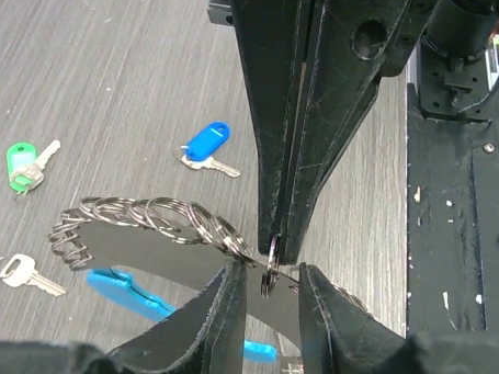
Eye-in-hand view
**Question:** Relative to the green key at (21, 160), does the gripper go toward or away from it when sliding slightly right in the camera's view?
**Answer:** away from

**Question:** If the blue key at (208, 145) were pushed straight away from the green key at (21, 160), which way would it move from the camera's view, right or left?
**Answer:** right

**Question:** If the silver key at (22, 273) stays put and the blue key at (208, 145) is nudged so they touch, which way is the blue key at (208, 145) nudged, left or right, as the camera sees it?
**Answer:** left

